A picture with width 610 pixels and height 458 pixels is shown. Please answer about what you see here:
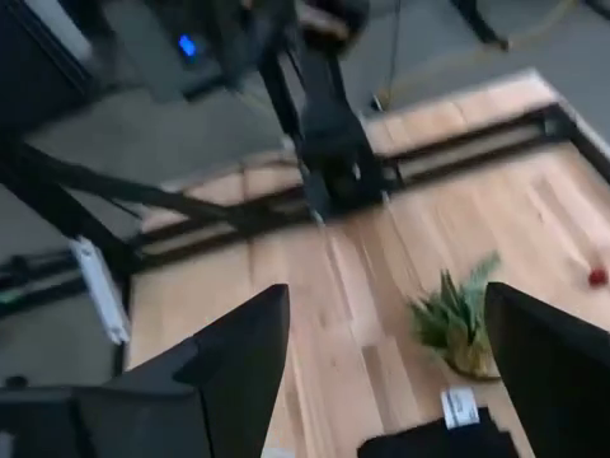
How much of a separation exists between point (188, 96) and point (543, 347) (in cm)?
91.5

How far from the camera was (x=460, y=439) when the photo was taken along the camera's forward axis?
1.338 feet

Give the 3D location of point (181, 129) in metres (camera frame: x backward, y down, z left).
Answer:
(-2.422, -0.564, 0.689)

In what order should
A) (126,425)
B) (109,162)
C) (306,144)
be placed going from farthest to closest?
(109,162) → (306,144) → (126,425)

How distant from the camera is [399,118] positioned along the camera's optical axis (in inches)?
28.71

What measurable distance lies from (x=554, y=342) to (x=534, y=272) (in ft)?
1.639

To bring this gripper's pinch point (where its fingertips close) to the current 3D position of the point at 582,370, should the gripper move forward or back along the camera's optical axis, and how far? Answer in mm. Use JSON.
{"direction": "back", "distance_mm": 45}

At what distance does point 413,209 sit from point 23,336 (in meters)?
1.591

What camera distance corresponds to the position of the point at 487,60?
80.20 inches

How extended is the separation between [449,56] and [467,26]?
0.314 m

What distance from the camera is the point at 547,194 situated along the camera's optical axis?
0.563 m

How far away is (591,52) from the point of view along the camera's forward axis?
188.2 cm

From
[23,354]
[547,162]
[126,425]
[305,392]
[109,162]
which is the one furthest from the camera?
[109,162]

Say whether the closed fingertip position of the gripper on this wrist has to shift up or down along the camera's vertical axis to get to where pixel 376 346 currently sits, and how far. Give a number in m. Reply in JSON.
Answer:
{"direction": "down", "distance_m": 0.127}

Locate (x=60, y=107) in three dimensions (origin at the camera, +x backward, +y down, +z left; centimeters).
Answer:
(-296.6, -81.6, 163.0)

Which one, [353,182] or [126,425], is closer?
[126,425]

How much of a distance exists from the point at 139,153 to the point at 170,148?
0.634ft

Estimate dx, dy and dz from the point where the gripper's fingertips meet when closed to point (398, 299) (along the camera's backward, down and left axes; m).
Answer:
(-0.425, 0.074, -0.100)

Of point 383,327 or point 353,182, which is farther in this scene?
point 353,182

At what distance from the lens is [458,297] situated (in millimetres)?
410

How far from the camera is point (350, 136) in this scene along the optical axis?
0.543 meters

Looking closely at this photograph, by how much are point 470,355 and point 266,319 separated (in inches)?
14.81

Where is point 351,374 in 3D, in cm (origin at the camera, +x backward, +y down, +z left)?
(-49.2, 17.5, -5.7)

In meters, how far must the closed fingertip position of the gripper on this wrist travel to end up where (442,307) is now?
0.322

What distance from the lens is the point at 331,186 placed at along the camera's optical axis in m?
0.611

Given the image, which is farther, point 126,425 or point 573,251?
point 573,251

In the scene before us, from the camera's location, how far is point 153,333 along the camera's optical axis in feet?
1.988
